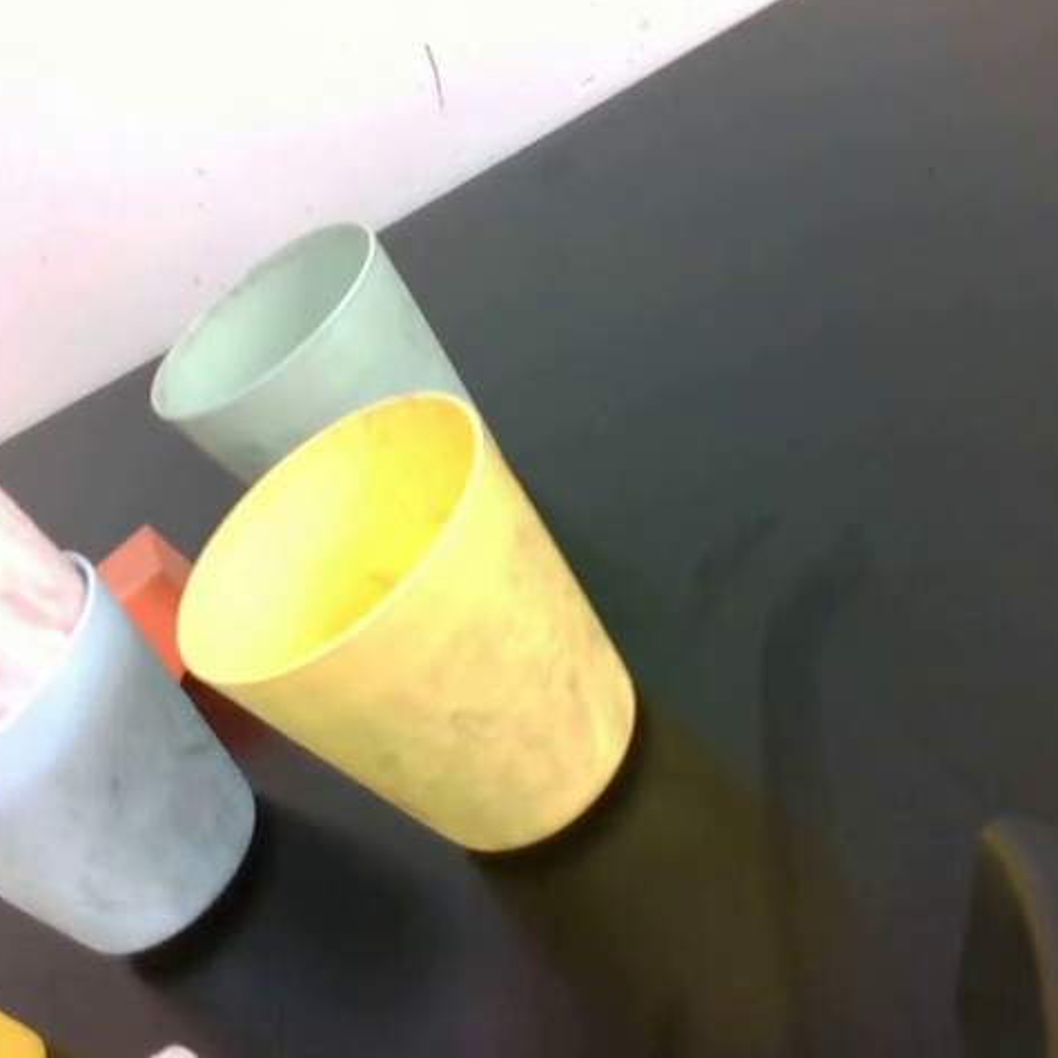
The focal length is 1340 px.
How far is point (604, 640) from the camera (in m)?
0.305
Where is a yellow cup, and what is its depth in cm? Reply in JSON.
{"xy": [406, 633], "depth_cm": 25.1}
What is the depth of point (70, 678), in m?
0.316
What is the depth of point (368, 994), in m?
0.305
